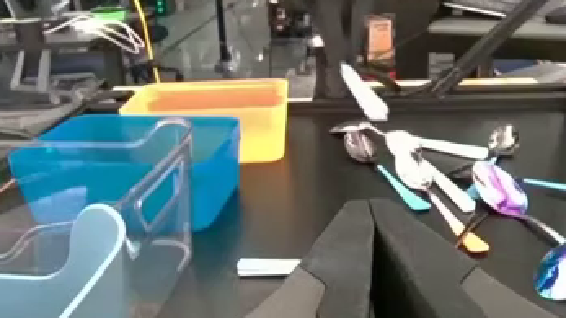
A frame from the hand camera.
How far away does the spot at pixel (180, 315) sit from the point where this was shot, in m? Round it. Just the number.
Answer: 0.37
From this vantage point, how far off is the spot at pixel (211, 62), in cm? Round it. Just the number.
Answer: 392
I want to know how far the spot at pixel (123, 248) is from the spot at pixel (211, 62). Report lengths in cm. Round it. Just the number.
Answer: 379
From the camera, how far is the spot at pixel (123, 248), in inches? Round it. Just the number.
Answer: 9
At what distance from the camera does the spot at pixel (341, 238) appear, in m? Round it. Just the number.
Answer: 0.08
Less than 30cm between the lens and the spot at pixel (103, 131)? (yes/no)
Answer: no
